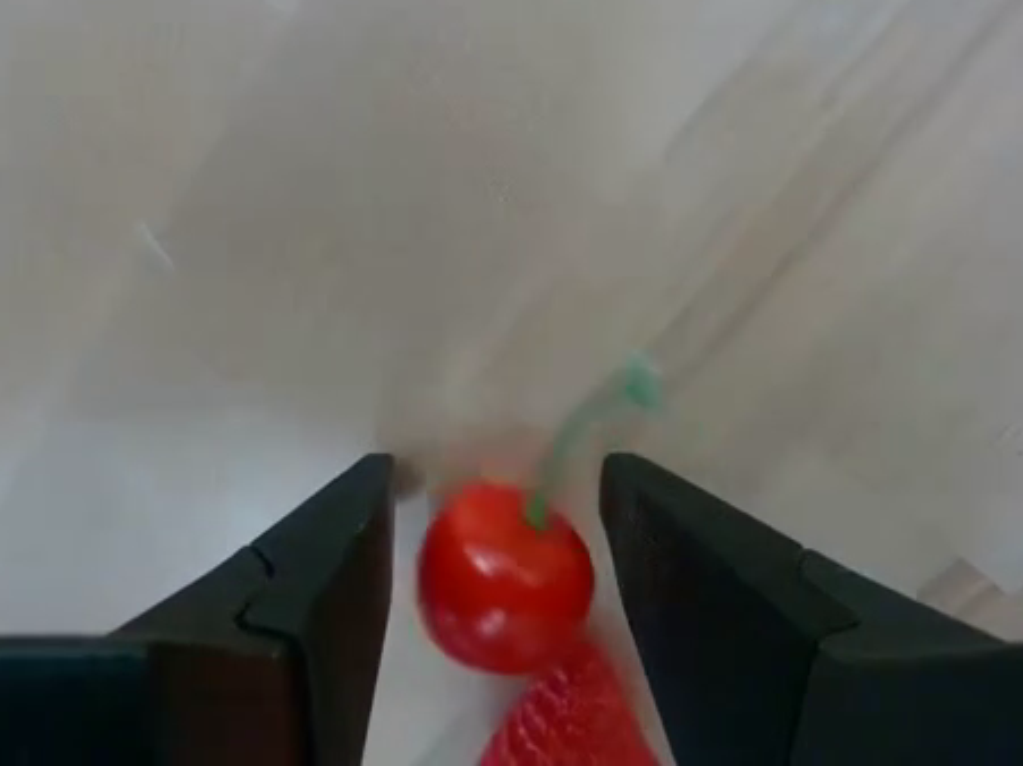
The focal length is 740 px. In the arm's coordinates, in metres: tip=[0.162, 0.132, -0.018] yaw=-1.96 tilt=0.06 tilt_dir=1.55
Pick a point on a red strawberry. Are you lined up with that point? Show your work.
Red strawberry: at (568, 728)
Going straight down, the gripper lands at: (518, 492)
Offset right in the picture ≈ 0.009 m
Offset up in the picture ≈ -0.041 m
Picture right, in the arm's axes = (cos(yaw), sin(yaw)) = (cos(-1.96), sin(-1.96)) = (-0.379, -0.925)
Picture up, in the arm's axes = (-sin(yaw), cos(yaw)) = (0.925, -0.379)
Move = offset right · picture right + offset up · picture up = 0.009 · (-0.379, -0.925) + (-0.041) · (0.925, -0.379) = (-0.041, 0.007) m
New position = tip + move = (0.162, 0.132) + (-0.041, 0.007) = (0.121, 0.139) m
Length of the move = √((-0.041)² + 0.007²) = 0.042 m
Lined up (within 0.02 m)? 0.042 ≥ 0.02, so no
